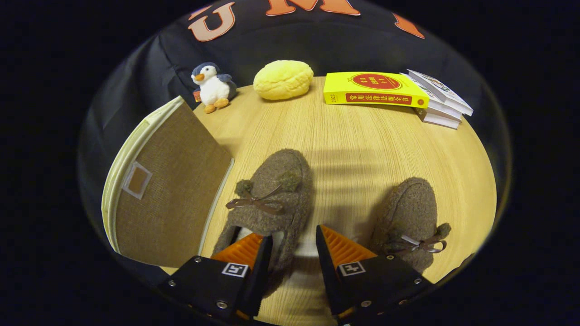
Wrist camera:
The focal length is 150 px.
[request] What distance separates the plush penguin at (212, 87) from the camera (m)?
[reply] About 0.368 meters from the camera.
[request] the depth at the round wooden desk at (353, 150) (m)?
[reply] 0.235 meters, roughly.
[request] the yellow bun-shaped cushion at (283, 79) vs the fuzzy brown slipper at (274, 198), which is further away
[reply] It would be the yellow bun-shaped cushion.
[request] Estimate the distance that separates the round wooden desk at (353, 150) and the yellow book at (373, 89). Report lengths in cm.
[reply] Around 18.6 centimeters.
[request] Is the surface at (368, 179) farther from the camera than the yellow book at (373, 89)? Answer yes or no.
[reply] no
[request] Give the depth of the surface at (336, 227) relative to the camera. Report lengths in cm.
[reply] That's 17.4 centimeters.
